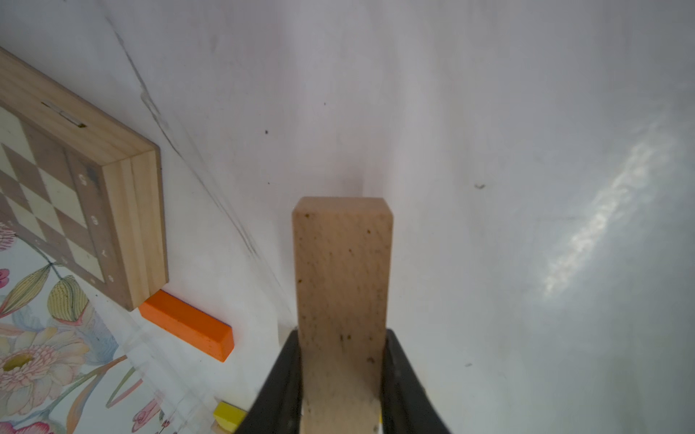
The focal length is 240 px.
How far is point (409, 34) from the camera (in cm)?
7.1
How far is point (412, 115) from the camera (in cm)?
8.1
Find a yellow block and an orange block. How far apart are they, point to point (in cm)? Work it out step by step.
Yellow block: at (230, 415), depth ~ 27.7 cm
Orange block: at (175, 315), depth ~ 19.3 cm
Difference in the image plane ~ 14.1 cm
Depth difference = 27.7 - 19.3 = 8.4 cm
Total distance = sqrt(difference in the image plane**2 + depth difference**2) = sqrt(14.1**2 + 8.4**2) = 16.4 cm
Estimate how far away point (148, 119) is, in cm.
12.2
